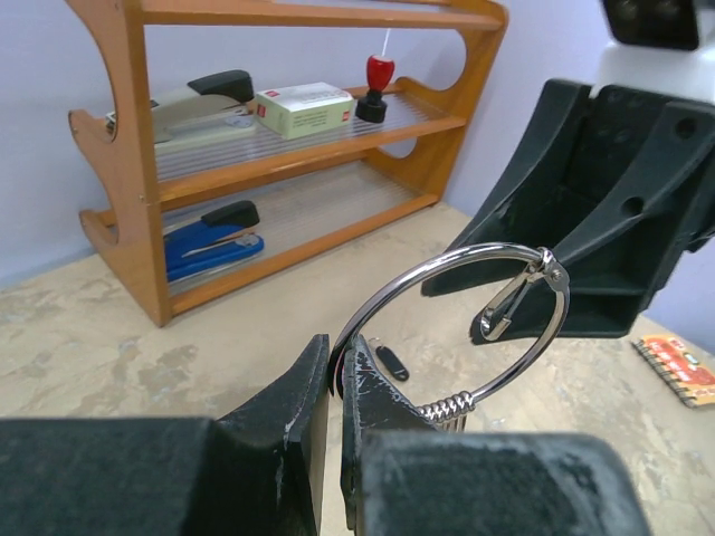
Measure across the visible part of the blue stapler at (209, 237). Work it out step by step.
Real size ~ 6.0 cm
Endpoints: (203, 214), (218, 265)
Apparent size = sqrt((218 - 203)**2 + (265 - 214)**2) = 53 px
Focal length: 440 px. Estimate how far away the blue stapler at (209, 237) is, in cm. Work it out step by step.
Depth = focal length * real size / apparent size = 440 * 6.0 / 53 = 49.8 cm
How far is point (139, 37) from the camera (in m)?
0.27
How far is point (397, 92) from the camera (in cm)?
69.9
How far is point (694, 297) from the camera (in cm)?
62.0
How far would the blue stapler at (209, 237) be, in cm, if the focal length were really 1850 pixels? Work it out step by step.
Depth = focal length * real size / apparent size = 1850 * 6.0 / 53 = 209.4 cm
